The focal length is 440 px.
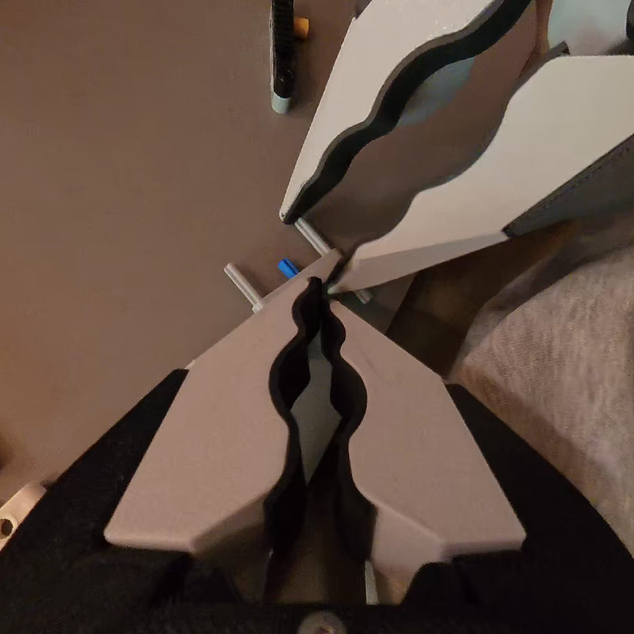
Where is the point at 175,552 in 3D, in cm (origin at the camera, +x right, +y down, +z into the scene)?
(-2.0, 3.4, 6.2)

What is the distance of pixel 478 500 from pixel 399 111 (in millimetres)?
114

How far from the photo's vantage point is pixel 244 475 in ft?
0.240

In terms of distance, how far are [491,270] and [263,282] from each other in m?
0.097

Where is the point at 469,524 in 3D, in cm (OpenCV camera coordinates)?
(2.3, 3.2, 6.5)

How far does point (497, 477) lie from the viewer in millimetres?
72

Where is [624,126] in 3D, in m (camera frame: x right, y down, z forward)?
(0.067, -0.041, 0.096)

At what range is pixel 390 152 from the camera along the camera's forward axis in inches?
7.55

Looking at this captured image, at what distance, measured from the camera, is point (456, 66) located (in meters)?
0.144

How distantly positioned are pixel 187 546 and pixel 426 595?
0.034 m

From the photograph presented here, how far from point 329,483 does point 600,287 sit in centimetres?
9.9

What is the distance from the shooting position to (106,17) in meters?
0.182

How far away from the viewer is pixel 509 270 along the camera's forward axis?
7.37 inches

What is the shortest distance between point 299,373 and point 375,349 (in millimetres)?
19

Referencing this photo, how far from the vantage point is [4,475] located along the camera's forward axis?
12.2 cm

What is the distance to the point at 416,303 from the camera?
0.567ft

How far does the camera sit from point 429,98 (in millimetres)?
153
